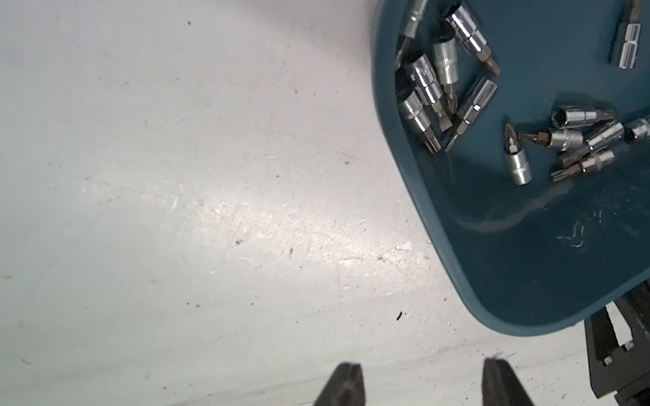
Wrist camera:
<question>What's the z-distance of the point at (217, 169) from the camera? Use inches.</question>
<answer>approximately 7 in</answer>
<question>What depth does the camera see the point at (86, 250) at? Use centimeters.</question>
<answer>approximately 19 cm</answer>
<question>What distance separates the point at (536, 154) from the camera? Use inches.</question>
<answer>approximately 8 in</answer>
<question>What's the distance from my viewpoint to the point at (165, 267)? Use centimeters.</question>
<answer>approximately 20 cm</answer>
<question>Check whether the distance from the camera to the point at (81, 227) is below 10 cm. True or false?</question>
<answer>false</answer>
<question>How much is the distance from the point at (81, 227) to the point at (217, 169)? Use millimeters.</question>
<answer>approximately 57 mm</answer>
